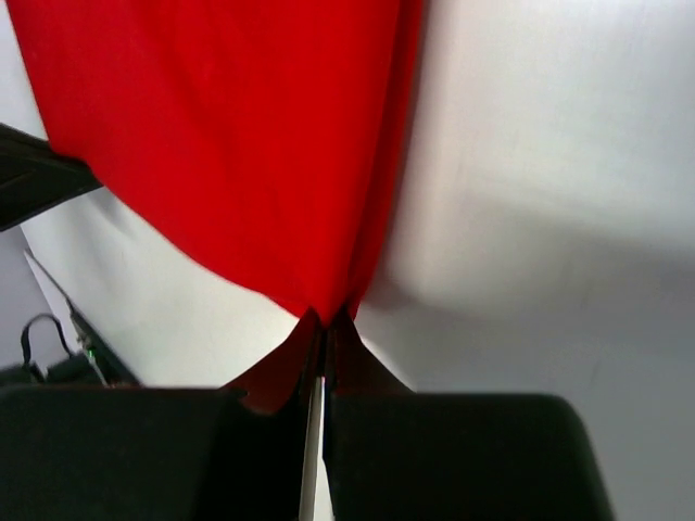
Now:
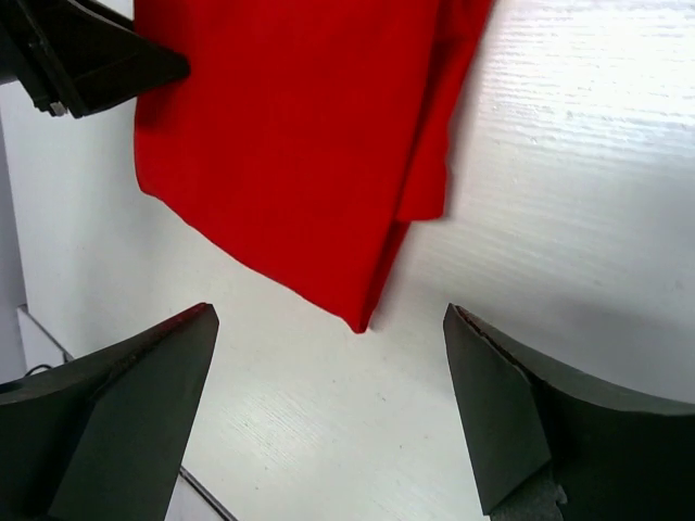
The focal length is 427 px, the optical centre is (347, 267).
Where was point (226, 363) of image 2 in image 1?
[187, 327]
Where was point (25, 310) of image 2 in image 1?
[31, 255]
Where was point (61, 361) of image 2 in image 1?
[68, 309]
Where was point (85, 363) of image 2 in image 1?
on the gripper
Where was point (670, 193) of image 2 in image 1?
out of view
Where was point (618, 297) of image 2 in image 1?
out of view
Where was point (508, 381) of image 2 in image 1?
on the gripper
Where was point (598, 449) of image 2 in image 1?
on the gripper
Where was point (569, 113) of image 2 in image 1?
out of view
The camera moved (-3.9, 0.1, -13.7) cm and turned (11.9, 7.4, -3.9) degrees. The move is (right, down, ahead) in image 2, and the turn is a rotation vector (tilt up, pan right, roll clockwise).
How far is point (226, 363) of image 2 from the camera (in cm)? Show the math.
In image 1: (187, 327)
Lens distortion: small
With the camera's turn undone = (187, 327) rotated by (-11.9, -7.4, 3.9) degrees = (102, 414)
Parallax in x = 102 - 226 = -124 px
Pixels from centre = 102 - 347 = -245 px
Depth = (focal length * move right - pixels from centre * move ahead) / parallax = (427 * (-3.9) - (-245) * (-13.7)) / (-124) = (-1665.3 - 3356.5) / (-124) = -5021.8 / (-124) = 40.5 cm
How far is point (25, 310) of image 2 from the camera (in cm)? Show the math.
In image 1: (31, 255)
Lens distortion: small
With the camera's turn undone = (31, 255) rotated by (-11.9, -7.4, 3.9) degrees = (-70, 322)
Parallax in x = -70 - 25 = -95 px
Pixels from centre = -70 - 347 = -417 px
Depth = (focal length * move right - pixels from centre * move ahead) / parallax = (427 * (-3.9) - (-417) * (-13.7)) / (-95) = (-1665.3 - 5712.9) / (-95) = -7378.2 / (-95) = 77.7 cm
